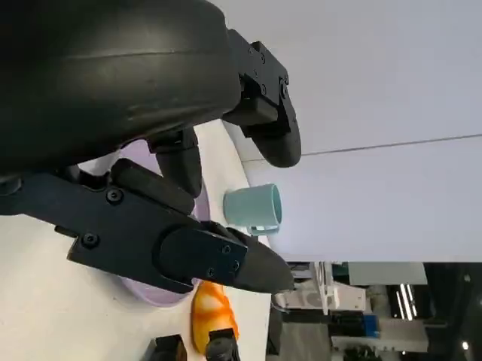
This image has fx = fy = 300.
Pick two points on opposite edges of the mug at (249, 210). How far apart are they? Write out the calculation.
Actual span ~ 11.7 cm
Endpoints: (225, 214), (281, 207)
Span in the image = sqrt((281 - 225)**2 + (214 - 207)**2) = 56 px
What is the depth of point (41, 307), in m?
0.21
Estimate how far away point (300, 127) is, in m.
0.61
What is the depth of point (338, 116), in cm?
57.1
